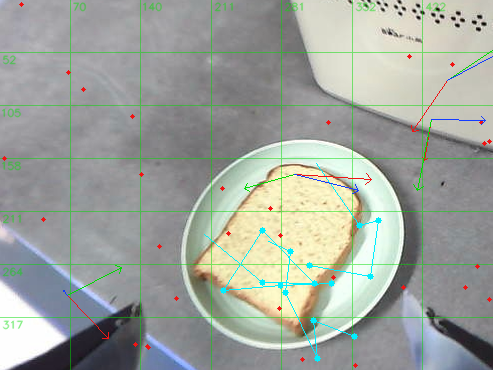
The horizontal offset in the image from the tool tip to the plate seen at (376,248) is 3.3 inches right.
